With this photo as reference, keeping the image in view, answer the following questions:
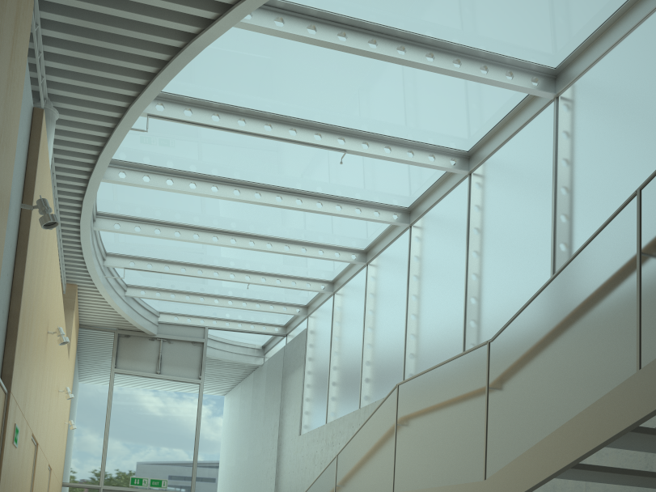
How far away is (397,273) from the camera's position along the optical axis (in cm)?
1101

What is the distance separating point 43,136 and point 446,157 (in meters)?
5.28

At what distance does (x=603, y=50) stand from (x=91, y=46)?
467 cm

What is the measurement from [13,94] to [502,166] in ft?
19.6

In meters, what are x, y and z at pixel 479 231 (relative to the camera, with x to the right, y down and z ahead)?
(1.84, -0.16, 8.82)

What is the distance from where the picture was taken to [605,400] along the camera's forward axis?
3.63m

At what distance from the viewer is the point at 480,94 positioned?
828 cm

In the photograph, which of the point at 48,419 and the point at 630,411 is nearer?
the point at 630,411

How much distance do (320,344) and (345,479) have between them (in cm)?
715

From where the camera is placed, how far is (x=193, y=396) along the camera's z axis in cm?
1557

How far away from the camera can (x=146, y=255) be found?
12720 mm

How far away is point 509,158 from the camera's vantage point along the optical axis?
854cm

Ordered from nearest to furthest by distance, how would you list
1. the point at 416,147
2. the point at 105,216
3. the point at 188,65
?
the point at 188,65
the point at 416,147
the point at 105,216

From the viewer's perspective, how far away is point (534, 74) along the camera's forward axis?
312 inches

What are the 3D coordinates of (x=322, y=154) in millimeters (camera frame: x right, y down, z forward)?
(-73, -1084, 9461)

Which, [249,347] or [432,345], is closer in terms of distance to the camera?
[432,345]

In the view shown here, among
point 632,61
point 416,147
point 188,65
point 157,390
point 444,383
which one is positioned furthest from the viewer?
point 157,390

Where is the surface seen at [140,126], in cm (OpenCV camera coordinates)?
(-220, -132, 885)

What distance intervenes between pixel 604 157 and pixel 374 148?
9.74 ft

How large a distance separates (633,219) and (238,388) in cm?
1312

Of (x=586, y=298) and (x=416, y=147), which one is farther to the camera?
(x=416, y=147)

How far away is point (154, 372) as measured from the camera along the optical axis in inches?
612

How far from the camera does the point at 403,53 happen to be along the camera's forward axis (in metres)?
7.64
